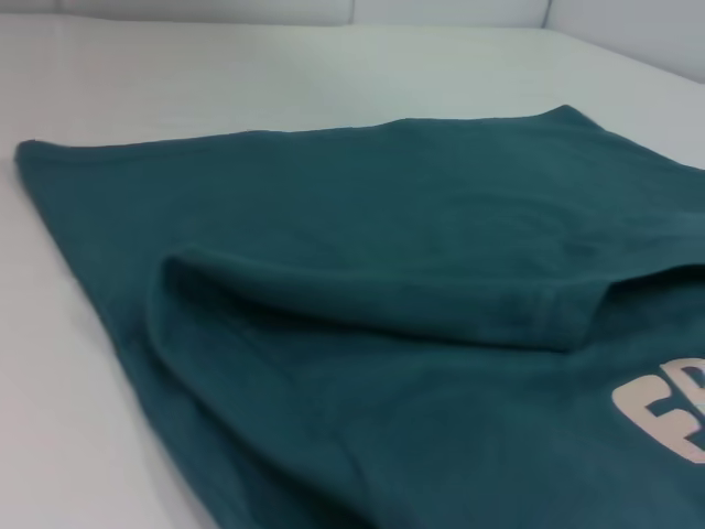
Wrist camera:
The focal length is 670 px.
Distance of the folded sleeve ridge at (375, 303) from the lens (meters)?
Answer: 0.310 m
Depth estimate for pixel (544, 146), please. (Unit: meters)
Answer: 0.603 m
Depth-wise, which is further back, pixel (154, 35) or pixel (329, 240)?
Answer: pixel (154, 35)
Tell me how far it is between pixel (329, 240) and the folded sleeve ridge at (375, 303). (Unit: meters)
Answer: 0.102 m
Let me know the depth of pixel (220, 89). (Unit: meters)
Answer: 0.637 m
